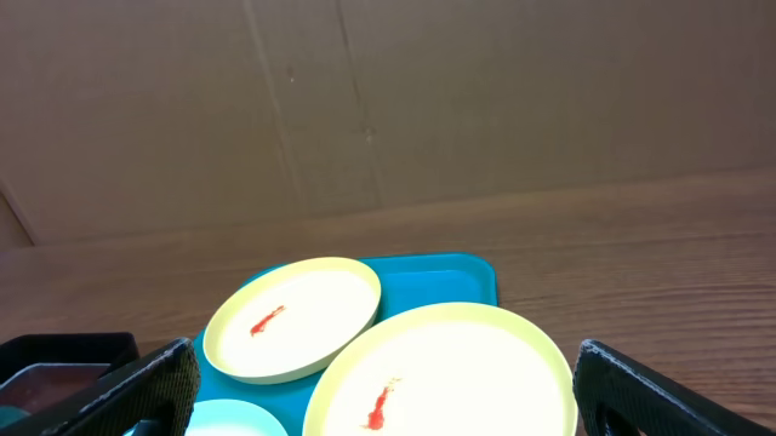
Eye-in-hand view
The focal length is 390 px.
(1) Please report the left/right offset of the turquoise tray at (x=427, y=279) from the gripper. Roughly is fine.
Solution: 0.05 m to the right to line up with the turquoise tray at (x=427, y=279).
(2) How much does the wrist need to advance for the fingertips to be even with the turquoise tray at (x=427, y=279)? Roughly is fine.
Solution: I'd say 0.30 m.
